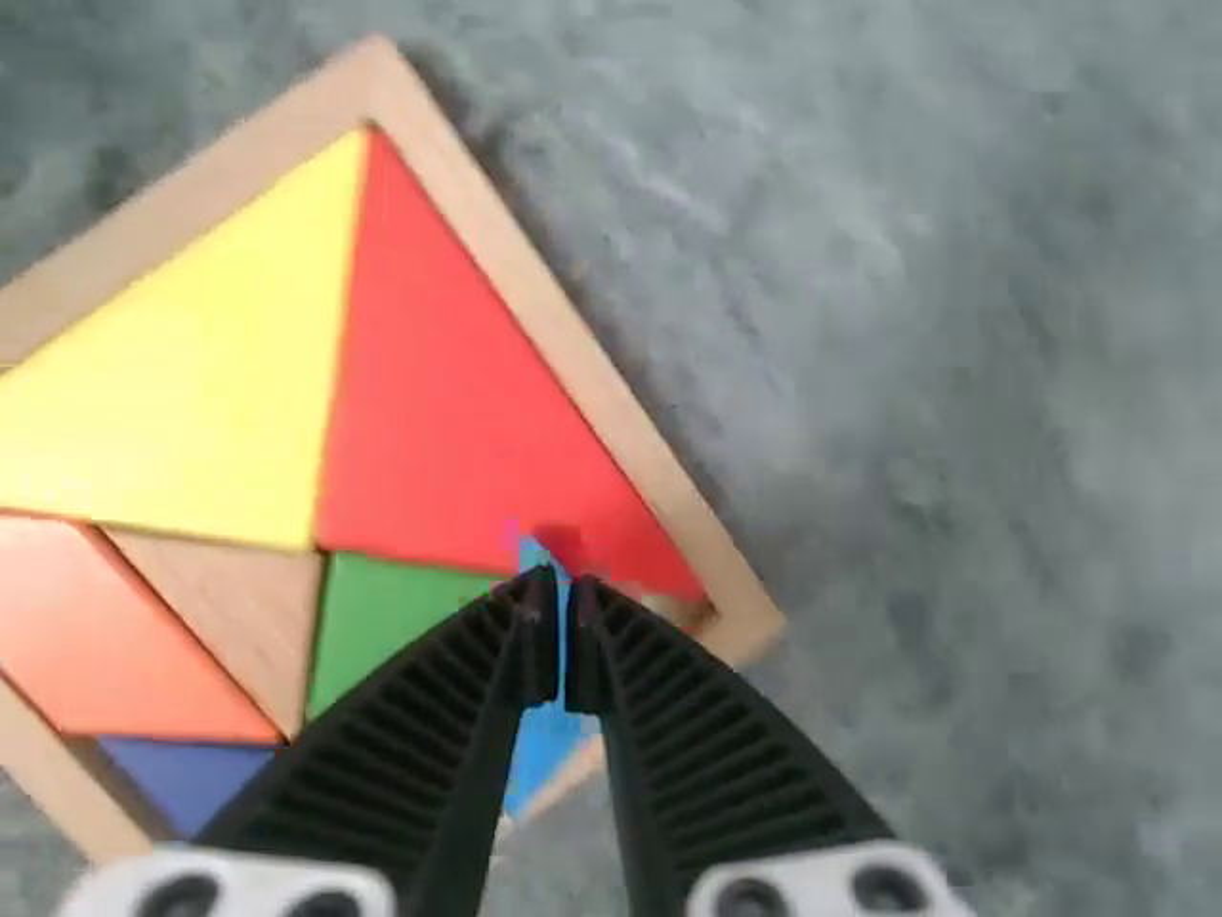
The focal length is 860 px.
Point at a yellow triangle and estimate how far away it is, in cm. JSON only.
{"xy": [172, 415], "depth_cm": 14.3}
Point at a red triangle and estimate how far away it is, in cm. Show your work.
Pixel: (461, 447)
Endpoints: (317, 519), (541, 361)
Size in the image = sqrt((541 - 317)**2 + (519 - 361)**2) = 274 px
Actual size ~ 4.7 cm
Depth = focal length * actual size / size in the image = 860 * 4.7 / 274 = 14.8 cm
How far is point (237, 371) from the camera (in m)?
0.14
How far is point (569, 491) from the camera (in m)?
0.15
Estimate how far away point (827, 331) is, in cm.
16.9
